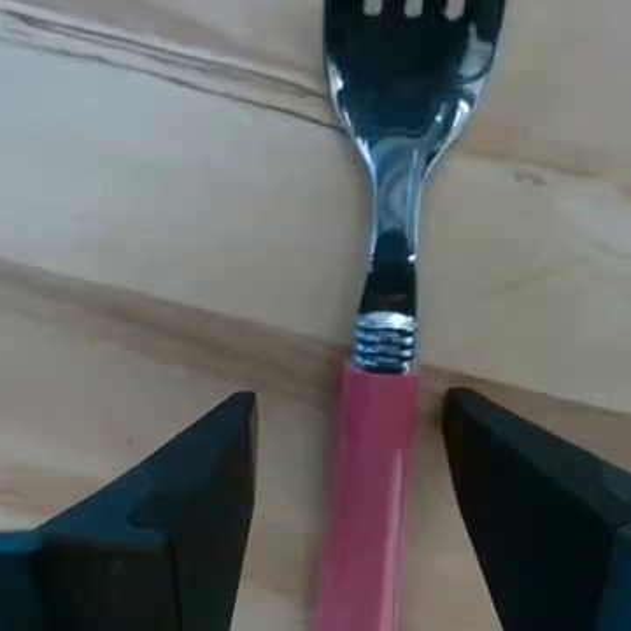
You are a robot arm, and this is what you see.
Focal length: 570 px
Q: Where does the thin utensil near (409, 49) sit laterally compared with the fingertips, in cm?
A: 0.6 centimetres right.
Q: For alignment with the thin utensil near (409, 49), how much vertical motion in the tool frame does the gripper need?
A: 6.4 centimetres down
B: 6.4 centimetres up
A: B
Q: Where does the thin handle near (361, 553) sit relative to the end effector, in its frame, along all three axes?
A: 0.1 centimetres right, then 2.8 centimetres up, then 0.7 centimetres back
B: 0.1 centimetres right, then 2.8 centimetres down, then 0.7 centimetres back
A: B
